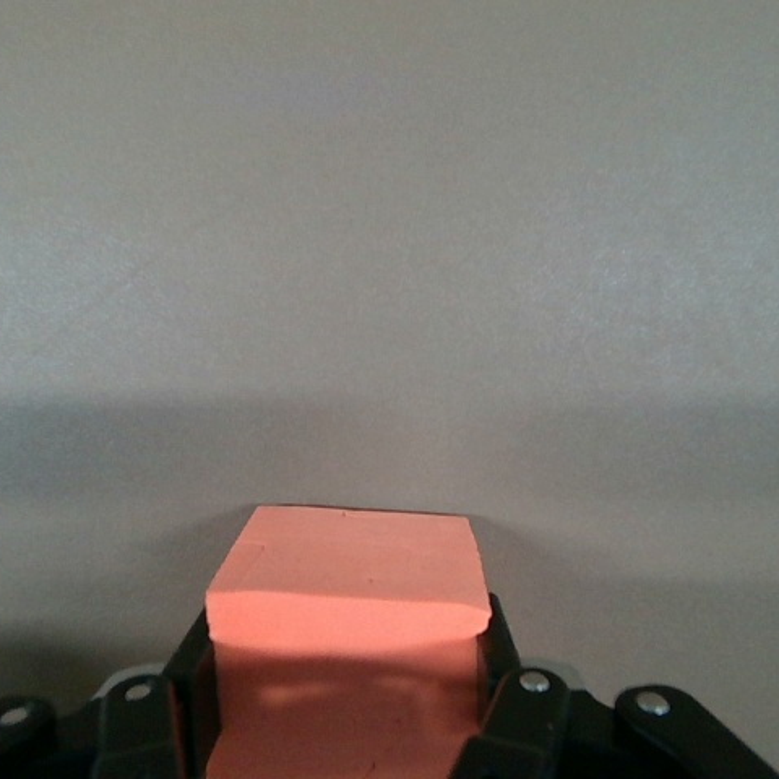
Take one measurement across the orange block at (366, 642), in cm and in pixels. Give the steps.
Actual size: about 5.4 cm
Edge pixels: (215, 642), (474, 642)
Apparent size = 474 - 215 = 259 px
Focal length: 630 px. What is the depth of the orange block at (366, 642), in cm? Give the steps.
Distance from the camera = focal length * actual size / apparent size = 630 * 5.4 / 259 = 13.1 cm
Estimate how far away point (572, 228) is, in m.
0.188
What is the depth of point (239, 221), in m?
0.189
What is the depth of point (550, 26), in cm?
18.6
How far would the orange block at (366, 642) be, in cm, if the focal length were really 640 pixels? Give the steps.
Distance from the camera = focal length * actual size / apparent size = 640 * 5.4 / 259 = 13.3 cm
